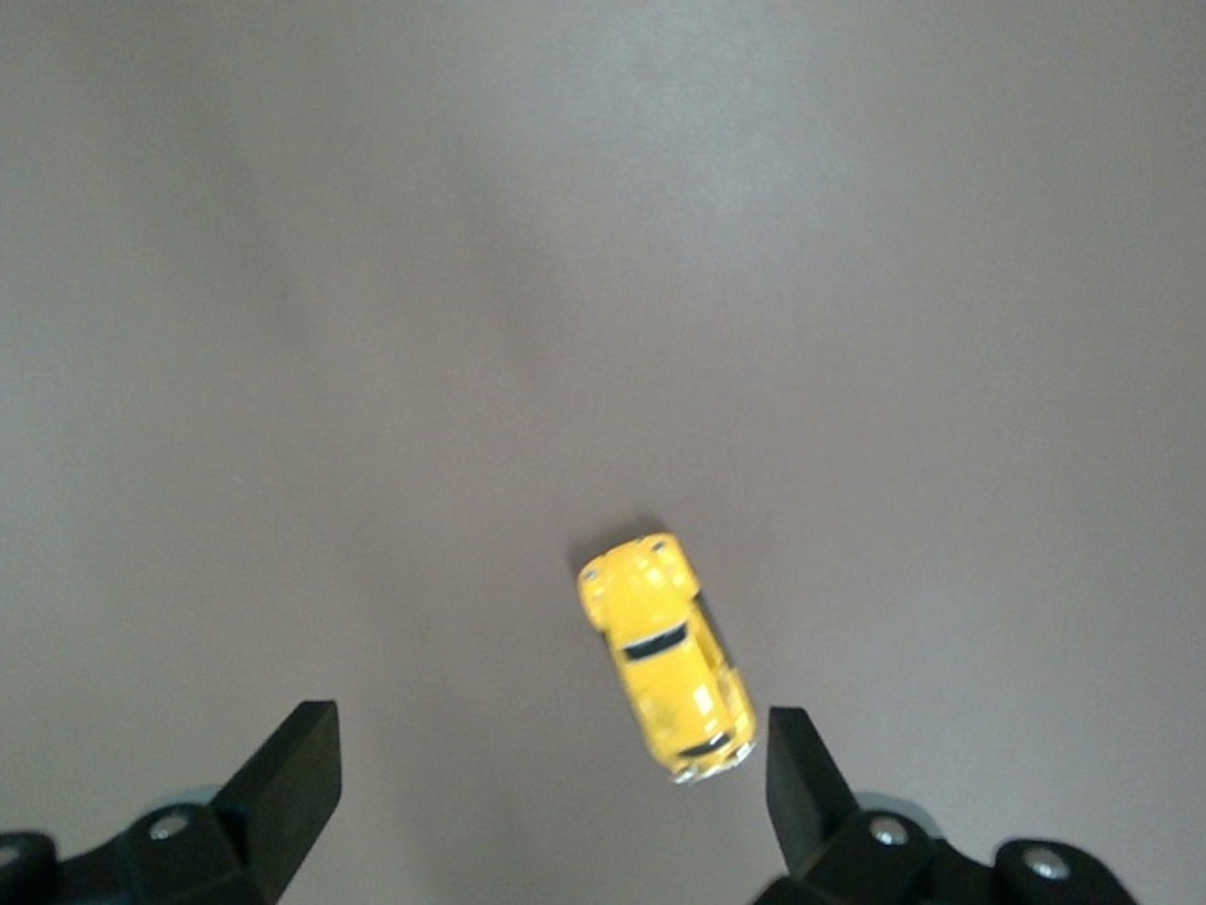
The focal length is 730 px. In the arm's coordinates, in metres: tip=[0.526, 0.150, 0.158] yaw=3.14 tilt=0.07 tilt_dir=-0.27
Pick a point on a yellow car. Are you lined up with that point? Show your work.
Yellow car: pixel (637, 589)
Spot straight below the gripper: (599, 567)
Gap right in the picture ≈ 0.016 m
Gap up in the picture ≈ -0.007 m
Picture right, in the arm's axes = (cos(yaw), sin(yaw)) = (cos(3.14), sin(3.14)) = (-1.000, 0.002)
Picture up, in the arm's axes = (-sin(yaw), cos(yaw)) = (-0.002, -1.000)
Move = gap right × picture right + gap up × picture up = 0.016 × (-1.000, 0.002) + (-0.007) × (-0.002, -1.000) = (-0.016, 0.007) m
Target = tip + move = (0.526, 0.150) + (-0.016, 0.007) = (0.510, 0.157) m
Distance to move = √((-0.016)² + 0.007²) = 0.017 m
Lined up (within 0.02 m)? 0.017 < 0.02, so yes
